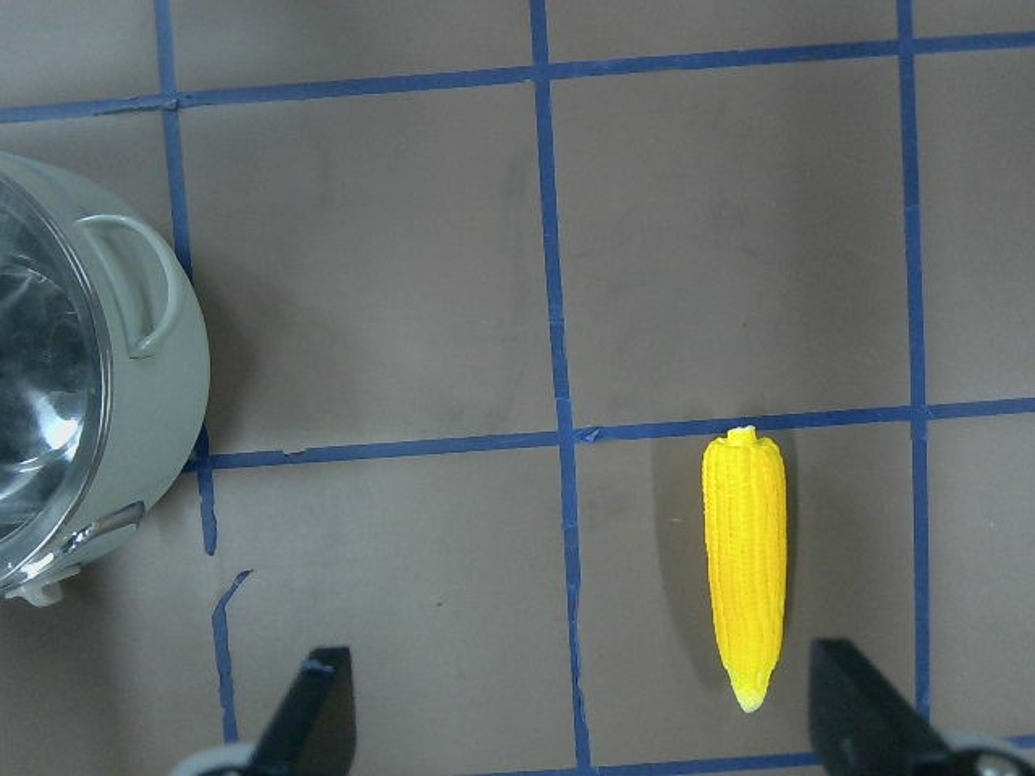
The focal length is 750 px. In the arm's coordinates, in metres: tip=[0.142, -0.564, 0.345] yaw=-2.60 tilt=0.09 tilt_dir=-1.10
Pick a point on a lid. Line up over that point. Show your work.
Lid: pixel (52, 364)
Where the gripper would land: (541, 466)
Offset right in the image ~ -0.299 m
Offset up in the image ~ 0.074 m
Image right, in the arm's axes = (cos(yaw), sin(yaw)) = (cos(-2.60), sin(-2.60)) = (-0.857, -0.516)
Image up, in the arm's axes = (-sin(yaw), cos(yaw)) = (0.516, -0.857)
Move = offset right * image right + offset up * image up = -0.299 * (-0.857, -0.516) + 0.074 * (0.516, -0.857) = (0.294, 0.091) m
Target = tip + move = (0.142, -0.564) + (0.294, 0.091) = (0.436, -0.473) m
Length of the move = sqrt(0.294**2 + 0.091**2) = 0.308 m
Lined up before moving (within 0.02 m)? 0.308 >= 0.02, so no
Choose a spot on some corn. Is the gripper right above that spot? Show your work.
Corn: pixel (741, 472)
Where the gripper would land: (541, 466)
Offset right in the image ~ 0.121 m
Offset up in the image ~ -0.002 m
Image right, in the arm's axes = (cos(yaw), sin(yaw)) = (cos(-2.60), sin(-2.60)) = (-0.857, -0.516)
Image up, in the arm's axes = (-sin(yaw), cos(yaw)) = (0.516, -0.857)
Move = offset right * image right + offset up * image up = 0.121 * (-0.857, -0.516) + (-0.002) * (0.516, -0.857) = (-0.105, -0.061) m
Target = tip + move = (0.142, -0.564) + (-0.105, -0.061) = (0.037, -0.625) m
Length of the move = sqrt((-0.105)**2 + (-0.061)**2) = 0.121 m
Lined up (within 0.02 m)? 0.121 >= 0.02, so no
